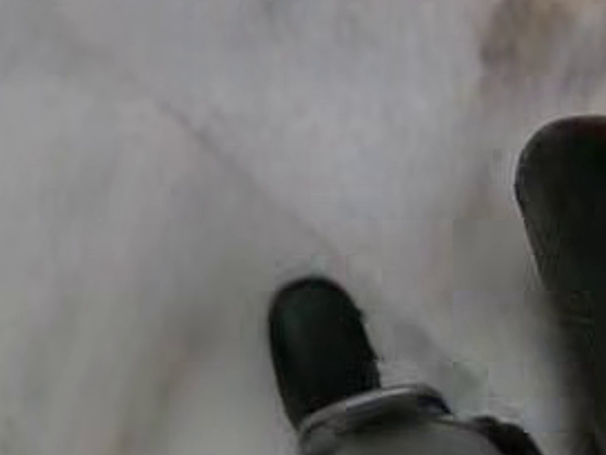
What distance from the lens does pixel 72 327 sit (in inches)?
25.56

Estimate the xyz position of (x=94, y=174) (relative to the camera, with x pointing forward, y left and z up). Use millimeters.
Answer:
(645, 150, 38)

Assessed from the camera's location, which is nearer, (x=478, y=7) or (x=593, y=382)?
(x=593, y=382)

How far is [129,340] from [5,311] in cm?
9.2

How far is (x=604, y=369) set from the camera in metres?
0.094

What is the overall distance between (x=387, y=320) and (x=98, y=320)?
20.5 cm

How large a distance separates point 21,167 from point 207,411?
21.9cm

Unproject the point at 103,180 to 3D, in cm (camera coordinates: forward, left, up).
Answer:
(64.5, 14.4, 3.3)

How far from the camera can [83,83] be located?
64.0 centimetres

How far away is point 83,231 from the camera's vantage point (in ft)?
2.121

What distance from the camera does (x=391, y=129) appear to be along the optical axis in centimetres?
66.4

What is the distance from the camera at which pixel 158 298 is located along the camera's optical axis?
2.145 ft

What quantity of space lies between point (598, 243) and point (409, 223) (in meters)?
0.581

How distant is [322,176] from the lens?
0.660 m

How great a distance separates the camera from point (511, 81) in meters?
0.671

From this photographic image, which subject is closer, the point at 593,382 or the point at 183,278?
the point at 593,382

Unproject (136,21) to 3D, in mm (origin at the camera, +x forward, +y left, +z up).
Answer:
(640, 120, 149)

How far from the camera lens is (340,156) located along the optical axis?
661 mm

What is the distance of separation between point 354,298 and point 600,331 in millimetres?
575

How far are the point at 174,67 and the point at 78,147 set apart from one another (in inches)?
3.55
